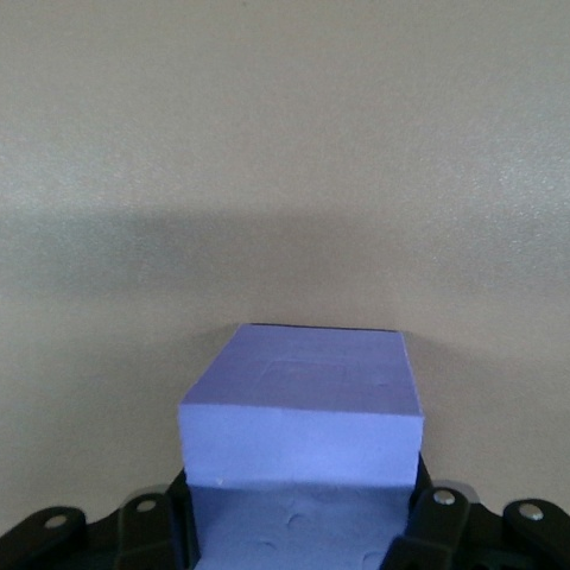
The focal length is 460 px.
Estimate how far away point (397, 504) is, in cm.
11.5
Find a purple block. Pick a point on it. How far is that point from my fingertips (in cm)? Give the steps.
Where the fingertips would meet: at (308, 454), depth ≈ 16.4 cm
Purple block: at (297, 404), depth ≈ 11.1 cm
Ahead = object depth - fingertip depth = 11.1 - 16.4 = -5.3 cm
Right of the fingertips ≈ 0.1 cm
Down from the fingertips ≈ -3.1 cm
Distance = √(ahead² + right² + down²) = √((-5.3)² + 0.1² + (-3.1)²) = 6.1 cm
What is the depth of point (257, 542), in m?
0.119
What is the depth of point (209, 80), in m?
0.160
